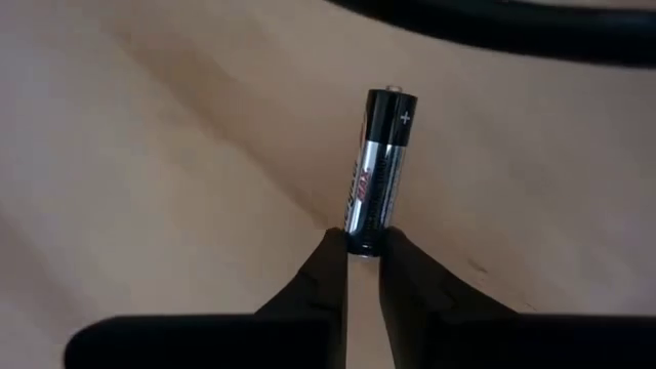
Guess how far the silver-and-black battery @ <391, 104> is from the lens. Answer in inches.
It's about 3.6 in away.

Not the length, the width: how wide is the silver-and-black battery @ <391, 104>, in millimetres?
Maybe 13 mm.

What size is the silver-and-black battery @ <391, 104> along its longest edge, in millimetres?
That's around 49 mm.

